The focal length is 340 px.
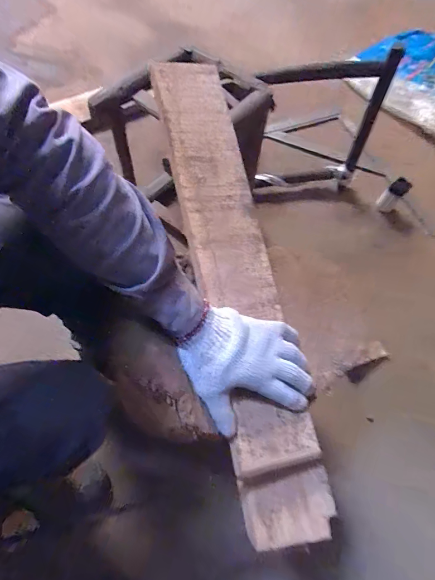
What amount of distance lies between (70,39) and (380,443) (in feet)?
6.47

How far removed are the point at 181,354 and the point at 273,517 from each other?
0.712 ft

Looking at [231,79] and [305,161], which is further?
[305,161]

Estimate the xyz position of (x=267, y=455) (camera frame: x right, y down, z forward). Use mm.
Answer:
(63, 206, 428)

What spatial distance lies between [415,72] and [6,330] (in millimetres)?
1637

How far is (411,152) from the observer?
1.22 meters

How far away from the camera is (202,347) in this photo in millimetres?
412

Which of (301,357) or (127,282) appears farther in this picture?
(301,357)

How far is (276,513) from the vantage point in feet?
1.32

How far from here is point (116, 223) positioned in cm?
31.8

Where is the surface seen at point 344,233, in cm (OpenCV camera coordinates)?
(40.5, -17.9, 109.5)

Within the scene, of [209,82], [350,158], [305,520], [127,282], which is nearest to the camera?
[127,282]

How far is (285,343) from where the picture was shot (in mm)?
454

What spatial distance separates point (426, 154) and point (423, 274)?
1.498ft

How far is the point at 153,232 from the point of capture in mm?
357

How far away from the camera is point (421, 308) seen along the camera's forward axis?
3.665 ft

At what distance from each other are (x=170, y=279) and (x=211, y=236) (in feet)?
0.52

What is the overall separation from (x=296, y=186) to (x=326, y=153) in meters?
0.26

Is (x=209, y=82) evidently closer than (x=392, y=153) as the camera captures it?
Yes

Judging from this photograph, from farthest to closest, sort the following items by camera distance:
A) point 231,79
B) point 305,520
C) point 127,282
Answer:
point 231,79 > point 305,520 > point 127,282

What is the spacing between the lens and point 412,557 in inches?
31.90

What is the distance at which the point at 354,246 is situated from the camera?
1.11 m

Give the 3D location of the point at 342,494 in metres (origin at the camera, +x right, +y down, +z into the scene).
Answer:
(0.330, 0.541, 0.908)
